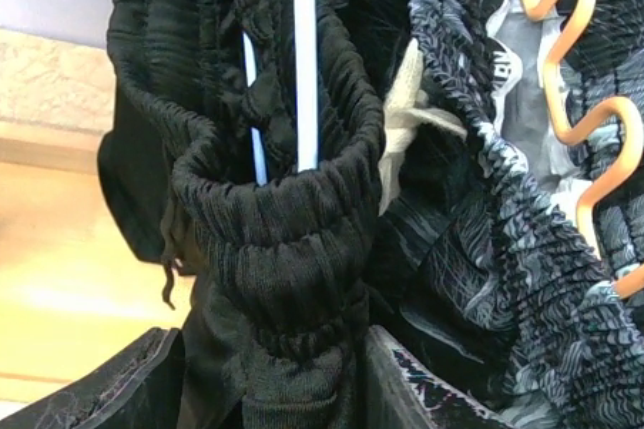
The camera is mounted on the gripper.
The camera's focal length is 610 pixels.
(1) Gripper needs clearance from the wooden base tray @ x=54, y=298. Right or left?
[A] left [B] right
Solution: [B]
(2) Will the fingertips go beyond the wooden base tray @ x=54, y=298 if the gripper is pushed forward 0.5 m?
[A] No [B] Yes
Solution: [B]
